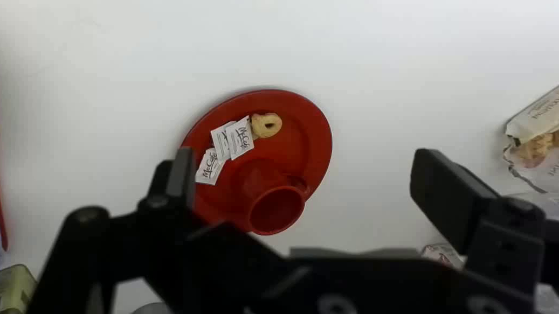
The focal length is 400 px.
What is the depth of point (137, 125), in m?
0.534
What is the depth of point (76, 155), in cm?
52.7
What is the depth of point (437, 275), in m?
0.091
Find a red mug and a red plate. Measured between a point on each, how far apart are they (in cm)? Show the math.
Red mug: at (273, 196), depth ≈ 59.7 cm
Red plate: at (294, 151), depth ≈ 62.6 cm
Offset across the image ≈ 7.5 cm
Depth offset = 62.6 - 59.7 = 2.9 cm
Total distance = sqrt(offset across the image^2 + depth offset^2) = sqrt(7.5^2 + 2.9^2) = 8.0 cm
